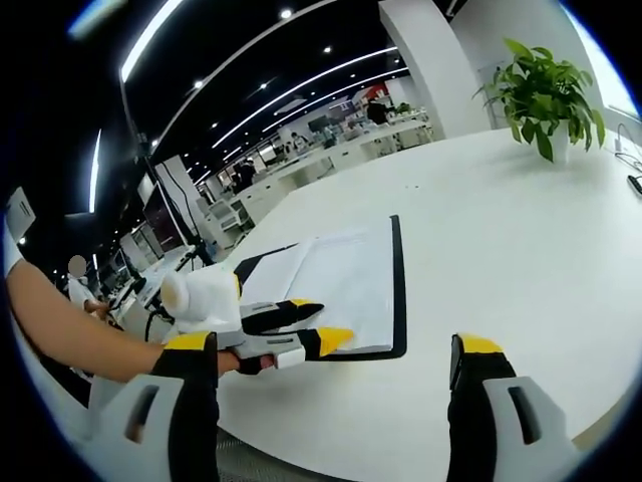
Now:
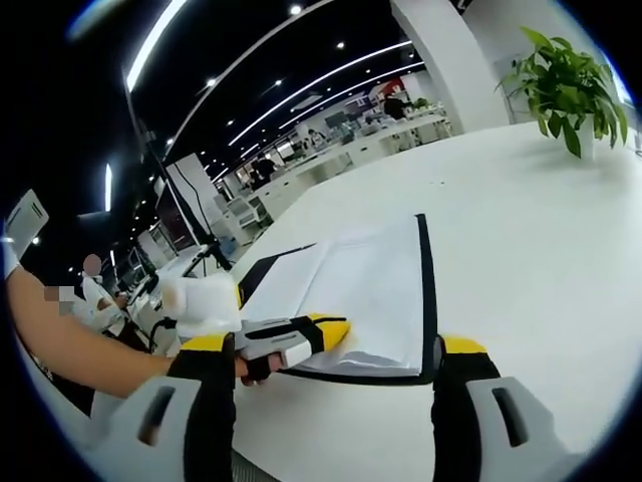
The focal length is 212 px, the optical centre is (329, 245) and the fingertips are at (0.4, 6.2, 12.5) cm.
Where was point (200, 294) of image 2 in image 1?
[201, 289]
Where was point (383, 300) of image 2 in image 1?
[359, 293]
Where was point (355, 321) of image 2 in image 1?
[334, 312]
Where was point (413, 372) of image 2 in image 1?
[386, 347]
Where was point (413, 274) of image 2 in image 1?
[386, 271]
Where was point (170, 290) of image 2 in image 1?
[171, 285]
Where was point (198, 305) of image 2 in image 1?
[200, 301]
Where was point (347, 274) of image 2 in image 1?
[327, 271]
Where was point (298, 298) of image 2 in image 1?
[281, 294]
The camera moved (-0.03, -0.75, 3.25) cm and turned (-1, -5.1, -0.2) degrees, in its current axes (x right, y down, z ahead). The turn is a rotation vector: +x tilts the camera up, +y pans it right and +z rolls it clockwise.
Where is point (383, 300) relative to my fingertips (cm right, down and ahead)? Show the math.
In image 1: (359, 293)
Lens distortion: too large to triangulate
Depth ~ 25.2 cm
Right of the camera ~ 6.8 cm
Down from the camera ~ 6.9 cm
Offset = (right, down, depth) - fingertips = (6.8, 6.9, 25.2) - (0.4, 6.2, 12.5) = (6.4, 0.7, 12.7) cm
If I closed now, would that point be between the fingertips? no
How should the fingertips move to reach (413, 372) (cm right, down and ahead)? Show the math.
In image 1: (386, 347)
Lens distortion: too large to triangulate
Depth ~ 16.1 cm
Right of the camera ~ 7.9 cm
Down from the camera ~ 11.8 cm
Offset = (right, down, depth) - fingertips = (7.9, 11.8, 16.1) - (0.4, 6.2, 12.5) = (7.5, 5.6, 3.6) cm
If I closed now, would that point be between the fingertips? no
